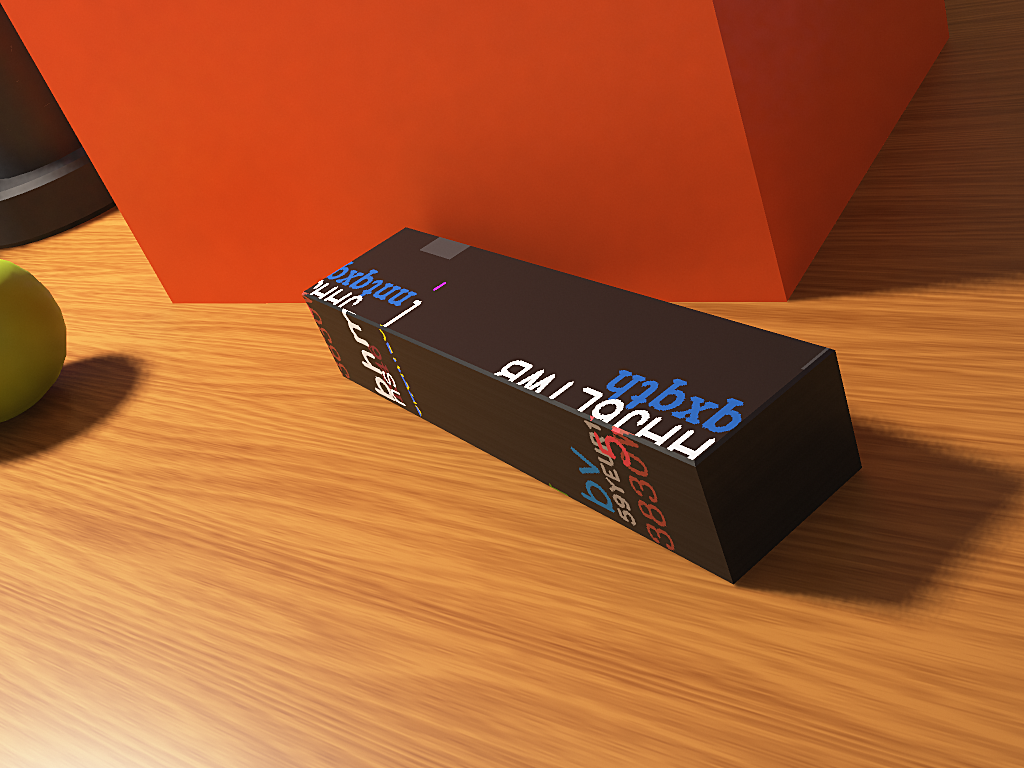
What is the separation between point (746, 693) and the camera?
233 mm

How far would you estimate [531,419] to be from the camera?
295 millimetres

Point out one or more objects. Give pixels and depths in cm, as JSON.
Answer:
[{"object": "box", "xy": [600, 392], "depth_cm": 27.5}]

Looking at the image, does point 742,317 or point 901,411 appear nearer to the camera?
point 901,411

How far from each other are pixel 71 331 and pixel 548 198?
0.923ft

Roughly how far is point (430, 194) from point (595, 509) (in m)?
0.15

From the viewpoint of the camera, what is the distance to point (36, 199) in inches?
26.53

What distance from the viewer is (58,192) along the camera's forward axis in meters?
0.68

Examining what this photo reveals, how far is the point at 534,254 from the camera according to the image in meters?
0.39

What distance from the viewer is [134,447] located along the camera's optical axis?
41.8 cm

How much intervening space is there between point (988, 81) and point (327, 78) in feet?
0.81

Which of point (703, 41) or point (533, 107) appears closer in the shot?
point (703, 41)

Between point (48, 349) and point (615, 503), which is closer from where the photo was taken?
point (615, 503)

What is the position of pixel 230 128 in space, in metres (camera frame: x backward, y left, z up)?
(-0.431, 0.107, 0.097)

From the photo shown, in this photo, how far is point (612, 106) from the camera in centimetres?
33.8

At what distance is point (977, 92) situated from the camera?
0.42 meters

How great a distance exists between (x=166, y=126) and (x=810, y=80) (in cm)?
24.8

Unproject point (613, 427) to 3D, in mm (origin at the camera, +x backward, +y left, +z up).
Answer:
(-261, -23, -10)
